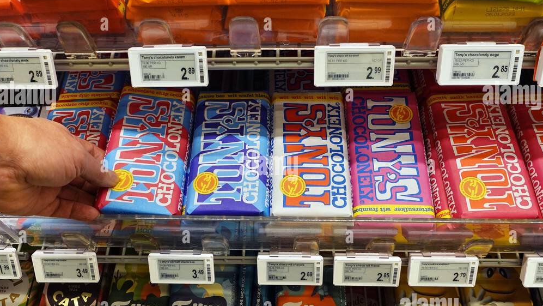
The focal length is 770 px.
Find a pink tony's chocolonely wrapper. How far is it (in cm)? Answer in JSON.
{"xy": [480, 158], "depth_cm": 85.2}
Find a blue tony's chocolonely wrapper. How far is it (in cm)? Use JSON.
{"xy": [147, 153], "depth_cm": 85.6}
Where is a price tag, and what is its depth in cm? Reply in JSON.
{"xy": [480, 64], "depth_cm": 75.1}
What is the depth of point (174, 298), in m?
0.92
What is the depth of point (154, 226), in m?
0.81
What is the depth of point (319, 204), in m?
0.82
